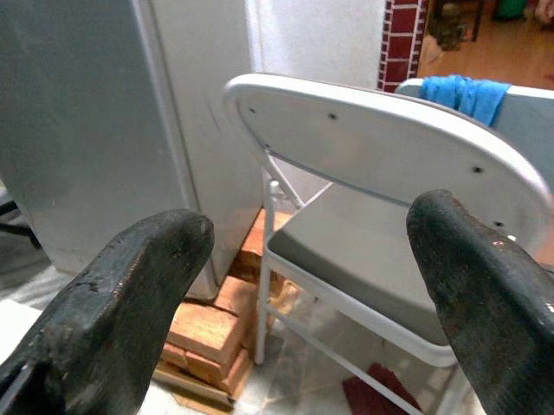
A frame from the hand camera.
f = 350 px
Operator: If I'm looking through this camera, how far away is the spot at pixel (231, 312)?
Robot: ~812 mm
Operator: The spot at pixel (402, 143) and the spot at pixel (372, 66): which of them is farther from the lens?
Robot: the spot at pixel (372, 66)
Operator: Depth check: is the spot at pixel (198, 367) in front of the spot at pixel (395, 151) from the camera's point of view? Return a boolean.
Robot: false
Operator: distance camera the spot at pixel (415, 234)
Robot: ~98 mm
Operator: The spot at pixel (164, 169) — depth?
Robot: ~619 mm
